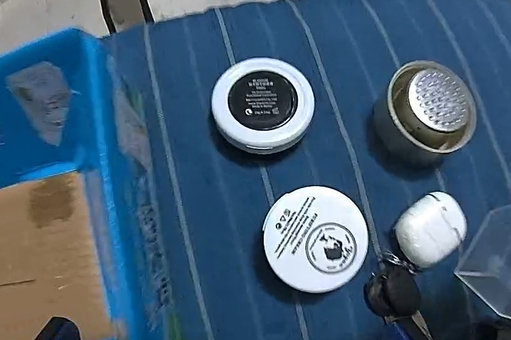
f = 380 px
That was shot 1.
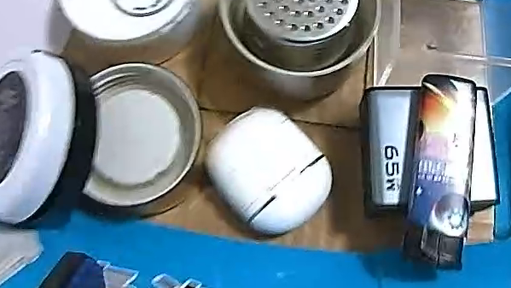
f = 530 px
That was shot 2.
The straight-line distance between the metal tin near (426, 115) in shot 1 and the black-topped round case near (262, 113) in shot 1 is 109 millimetres.
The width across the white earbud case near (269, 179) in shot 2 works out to 54 millimetres.
